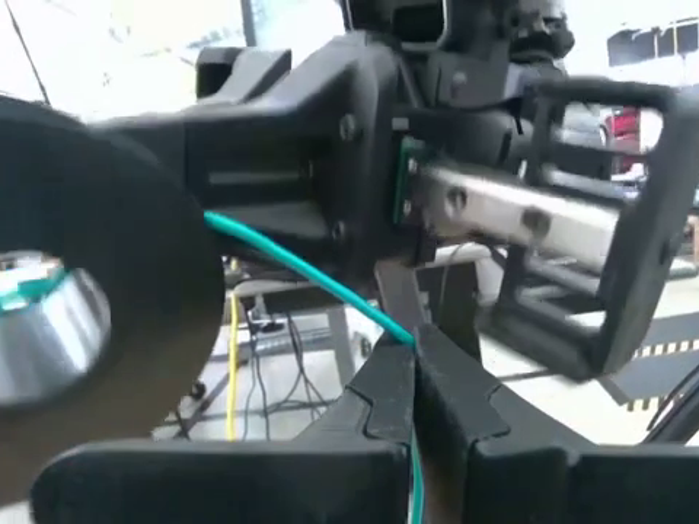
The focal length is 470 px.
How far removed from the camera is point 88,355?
0.282 ft

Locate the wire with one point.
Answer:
[337,291]

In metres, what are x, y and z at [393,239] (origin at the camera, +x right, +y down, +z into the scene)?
(0.011, -0.006, 0.119)

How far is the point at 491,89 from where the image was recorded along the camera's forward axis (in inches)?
5.17

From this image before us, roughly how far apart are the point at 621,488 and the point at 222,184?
9.9 centimetres

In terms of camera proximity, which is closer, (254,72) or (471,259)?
(254,72)

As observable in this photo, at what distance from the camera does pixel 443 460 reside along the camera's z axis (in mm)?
76

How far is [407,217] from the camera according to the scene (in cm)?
11.6

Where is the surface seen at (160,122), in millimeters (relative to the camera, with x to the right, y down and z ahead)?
(-40, -29, 101)

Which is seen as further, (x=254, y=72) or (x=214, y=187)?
(x=254, y=72)

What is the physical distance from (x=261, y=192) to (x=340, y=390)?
2.393m

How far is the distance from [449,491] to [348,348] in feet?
6.902

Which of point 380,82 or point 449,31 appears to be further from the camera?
point 449,31

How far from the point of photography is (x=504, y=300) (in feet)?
0.354

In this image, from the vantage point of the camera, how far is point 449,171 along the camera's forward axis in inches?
4.22

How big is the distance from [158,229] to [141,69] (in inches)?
198.16

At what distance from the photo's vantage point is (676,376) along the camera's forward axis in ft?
6.766

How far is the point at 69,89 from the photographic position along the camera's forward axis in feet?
14.488
